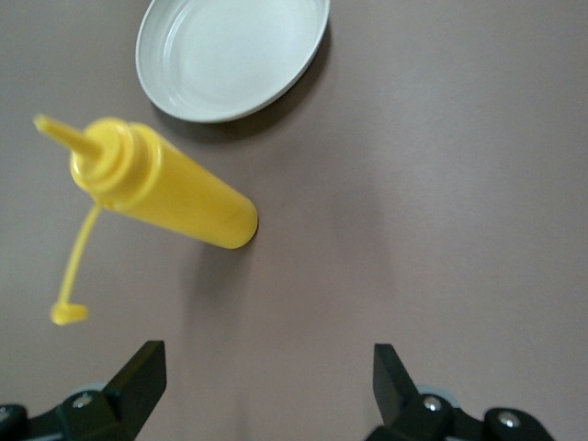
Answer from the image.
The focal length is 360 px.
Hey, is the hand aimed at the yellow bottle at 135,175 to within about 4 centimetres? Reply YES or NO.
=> NO
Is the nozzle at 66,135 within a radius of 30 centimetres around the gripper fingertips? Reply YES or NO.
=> YES
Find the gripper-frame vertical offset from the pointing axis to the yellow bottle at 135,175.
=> Up by 8.1 centimetres
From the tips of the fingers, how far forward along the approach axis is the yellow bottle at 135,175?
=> Around 1.7 centimetres
